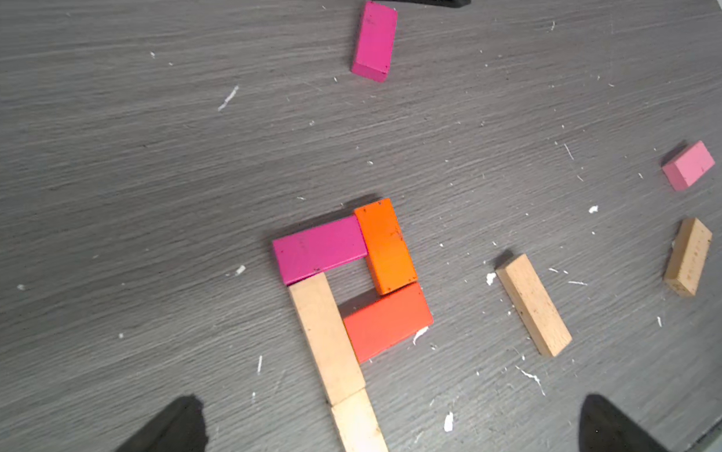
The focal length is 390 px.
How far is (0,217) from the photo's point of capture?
9.23 inches

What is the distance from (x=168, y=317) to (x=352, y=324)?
0.374ft

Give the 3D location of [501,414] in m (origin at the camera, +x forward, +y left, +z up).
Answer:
(0.295, -0.106, -0.131)

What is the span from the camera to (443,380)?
288 millimetres

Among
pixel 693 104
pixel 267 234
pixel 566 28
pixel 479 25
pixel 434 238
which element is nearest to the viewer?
pixel 267 234

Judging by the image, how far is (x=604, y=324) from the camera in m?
0.34

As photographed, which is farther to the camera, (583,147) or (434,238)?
(583,147)

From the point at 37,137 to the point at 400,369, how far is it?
0.27m

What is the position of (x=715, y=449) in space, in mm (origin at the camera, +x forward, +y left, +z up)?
(340, -316, -186)

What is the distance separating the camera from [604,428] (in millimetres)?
84

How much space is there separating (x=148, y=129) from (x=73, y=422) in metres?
0.17

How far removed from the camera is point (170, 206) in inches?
10.23

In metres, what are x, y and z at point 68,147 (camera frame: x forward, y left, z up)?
(0.250, 0.182, 0.047)

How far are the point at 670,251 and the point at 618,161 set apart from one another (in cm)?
9.9

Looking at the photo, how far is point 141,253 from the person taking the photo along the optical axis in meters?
0.25

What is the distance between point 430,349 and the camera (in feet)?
0.95

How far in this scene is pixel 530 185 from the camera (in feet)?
1.13

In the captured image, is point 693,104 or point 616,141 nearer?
point 616,141

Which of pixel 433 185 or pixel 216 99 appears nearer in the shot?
pixel 216 99

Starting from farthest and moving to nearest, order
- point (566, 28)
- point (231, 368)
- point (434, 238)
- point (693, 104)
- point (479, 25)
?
point (693, 104)
point (566, 28)
point (479, 25)
point (434, 238)
point (231, 368)

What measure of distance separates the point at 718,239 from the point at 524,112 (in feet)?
0.85

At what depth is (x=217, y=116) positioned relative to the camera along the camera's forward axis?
28.0 cm

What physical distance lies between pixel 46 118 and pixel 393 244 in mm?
235
